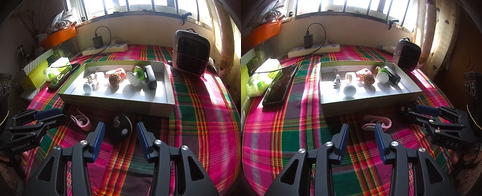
Input: please estimate depth for the pink clip near (388, 123)
(in m)
Output: From the lens, the pink clip near (388, 123) is about 0.151 meters away.
Input: Checking: how far is the shallow cardboard box near (355, 105) from my camera right now? (in m)
Output: The shallow cardboard box near (355, 105) appears at a camera distance of 0.153 meters.
Input: How far from the camera would you say the walnut near (369, 79) is? (in m)
Output: In this image, the depth of the walnut near (369, 79) is roughly 0.215 meters.
